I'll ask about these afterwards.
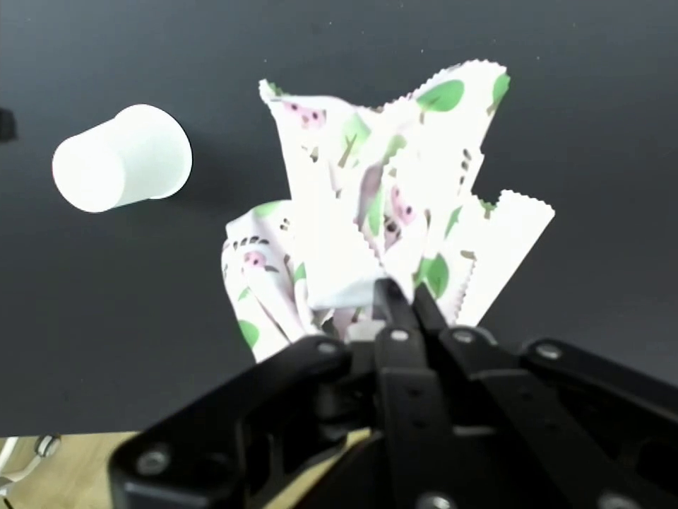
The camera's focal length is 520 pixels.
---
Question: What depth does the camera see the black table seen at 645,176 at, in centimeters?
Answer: 46.9 cm.

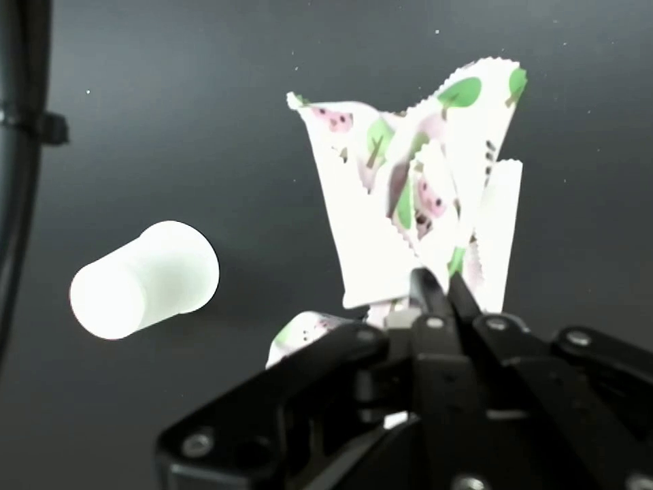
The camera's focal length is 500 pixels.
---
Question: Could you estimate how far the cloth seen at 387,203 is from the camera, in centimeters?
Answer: 16.4 cm.

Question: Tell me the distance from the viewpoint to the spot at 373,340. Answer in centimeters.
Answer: 11.8 cm.

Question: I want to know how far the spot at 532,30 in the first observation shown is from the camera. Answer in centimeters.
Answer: 43.6 cm.

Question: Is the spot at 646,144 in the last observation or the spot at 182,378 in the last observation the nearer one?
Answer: The spot at 646,144 in the last observation.

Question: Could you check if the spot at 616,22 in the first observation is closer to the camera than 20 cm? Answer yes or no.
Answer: No.

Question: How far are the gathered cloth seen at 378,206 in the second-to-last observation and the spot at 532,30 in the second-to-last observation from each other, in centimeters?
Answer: 34.5 cm.

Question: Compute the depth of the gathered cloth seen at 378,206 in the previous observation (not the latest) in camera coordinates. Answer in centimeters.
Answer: 17.3 cm.

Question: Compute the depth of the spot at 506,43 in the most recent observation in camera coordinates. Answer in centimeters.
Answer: 39.9 cm.

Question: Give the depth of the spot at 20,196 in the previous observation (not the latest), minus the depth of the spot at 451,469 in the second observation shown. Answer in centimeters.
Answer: 46.1 cm.

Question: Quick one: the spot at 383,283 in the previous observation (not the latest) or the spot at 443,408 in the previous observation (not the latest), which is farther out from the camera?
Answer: The spot at 383,283 in the previous observation (not the latest).

